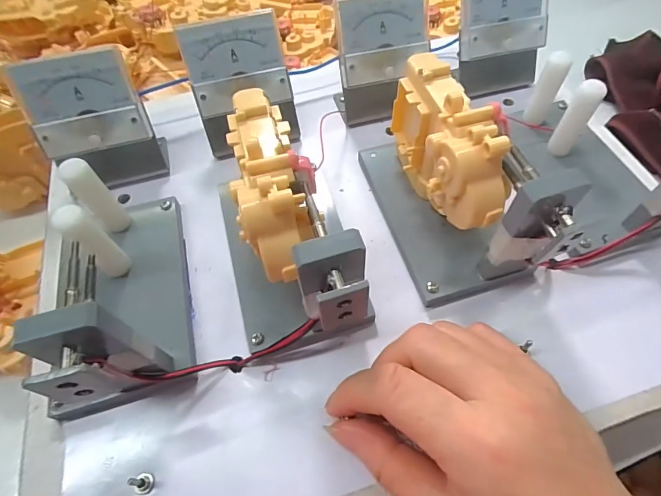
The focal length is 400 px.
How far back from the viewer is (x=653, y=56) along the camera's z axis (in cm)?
39.3

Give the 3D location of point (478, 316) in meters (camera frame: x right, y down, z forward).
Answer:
(0.083, 0.039, 0.221)

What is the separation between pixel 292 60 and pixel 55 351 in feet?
1.12

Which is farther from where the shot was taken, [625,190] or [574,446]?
[625,190]

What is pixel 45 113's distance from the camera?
0.24 metres

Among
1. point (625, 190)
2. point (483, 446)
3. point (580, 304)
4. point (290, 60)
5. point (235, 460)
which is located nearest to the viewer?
point (483, 446)

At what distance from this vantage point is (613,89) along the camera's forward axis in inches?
15.27

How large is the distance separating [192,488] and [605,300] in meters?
0.24

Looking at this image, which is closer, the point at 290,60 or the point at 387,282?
the point at 387,282

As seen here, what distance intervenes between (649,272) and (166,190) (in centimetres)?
31.0

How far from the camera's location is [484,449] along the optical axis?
0.459 feet

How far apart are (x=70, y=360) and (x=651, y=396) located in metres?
0.26

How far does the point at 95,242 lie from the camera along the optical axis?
0.684ft

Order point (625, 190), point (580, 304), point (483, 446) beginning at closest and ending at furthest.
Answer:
point (483, 446) < point (580, 304) < point (625, 190)

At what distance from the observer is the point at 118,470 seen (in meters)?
0.19

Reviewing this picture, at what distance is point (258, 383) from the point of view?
208 mm

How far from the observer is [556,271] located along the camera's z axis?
232mm

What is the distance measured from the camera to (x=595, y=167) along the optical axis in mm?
256

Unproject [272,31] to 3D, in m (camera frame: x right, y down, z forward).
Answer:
(-0.037, -0.141, 0.256)

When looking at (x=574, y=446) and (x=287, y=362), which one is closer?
(x=574, y=446)

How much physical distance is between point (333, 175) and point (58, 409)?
0.20 meters

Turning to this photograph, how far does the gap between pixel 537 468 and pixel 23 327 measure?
0.607 ft

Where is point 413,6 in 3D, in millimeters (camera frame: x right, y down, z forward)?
(57, -165, 267)
